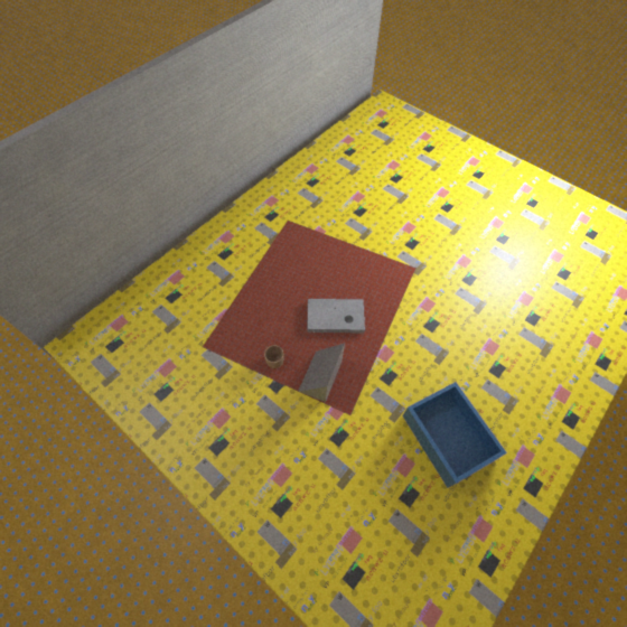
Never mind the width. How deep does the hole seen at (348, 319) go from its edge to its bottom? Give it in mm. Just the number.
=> 14
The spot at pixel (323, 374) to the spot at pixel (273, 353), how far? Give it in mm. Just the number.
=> 148
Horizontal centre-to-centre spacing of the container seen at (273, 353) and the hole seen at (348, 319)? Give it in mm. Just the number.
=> 202
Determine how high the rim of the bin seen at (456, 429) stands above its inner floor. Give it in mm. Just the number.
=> 51
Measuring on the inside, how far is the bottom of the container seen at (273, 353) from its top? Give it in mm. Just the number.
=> 35
